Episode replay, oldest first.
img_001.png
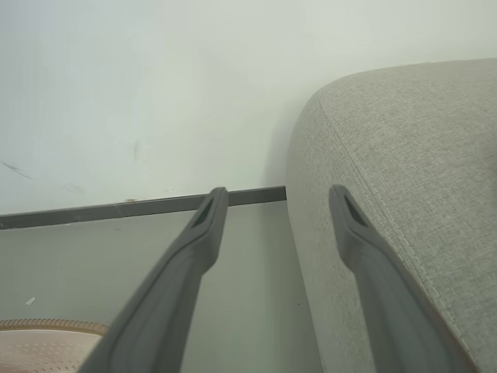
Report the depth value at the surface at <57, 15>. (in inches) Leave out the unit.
13.5
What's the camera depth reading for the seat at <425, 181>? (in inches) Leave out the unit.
6.5
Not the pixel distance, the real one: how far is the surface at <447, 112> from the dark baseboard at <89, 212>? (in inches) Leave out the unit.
27.4
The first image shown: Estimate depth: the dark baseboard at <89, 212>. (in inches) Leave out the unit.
24.6
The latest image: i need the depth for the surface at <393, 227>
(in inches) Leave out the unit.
6.4
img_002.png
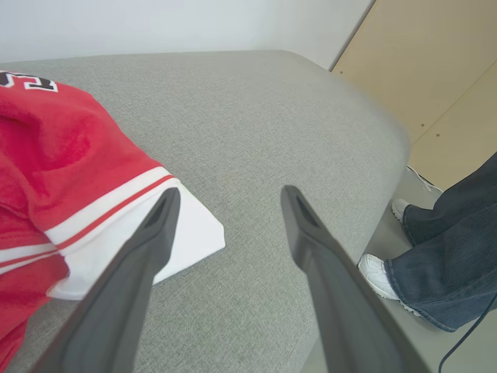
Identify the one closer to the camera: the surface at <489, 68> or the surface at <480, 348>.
surface at <480, 348>
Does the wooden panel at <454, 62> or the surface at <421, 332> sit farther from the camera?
wooden panel at <454, 62>
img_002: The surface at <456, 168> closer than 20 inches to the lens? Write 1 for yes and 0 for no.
0
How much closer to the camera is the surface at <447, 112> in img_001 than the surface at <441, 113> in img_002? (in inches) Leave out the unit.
36.5
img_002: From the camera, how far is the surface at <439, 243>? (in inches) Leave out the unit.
26.5
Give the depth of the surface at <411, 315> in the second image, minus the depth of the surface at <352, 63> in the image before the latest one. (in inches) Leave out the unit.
13.5
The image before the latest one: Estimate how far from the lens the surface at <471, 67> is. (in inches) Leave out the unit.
10.3
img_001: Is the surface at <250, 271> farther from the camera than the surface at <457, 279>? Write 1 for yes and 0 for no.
1
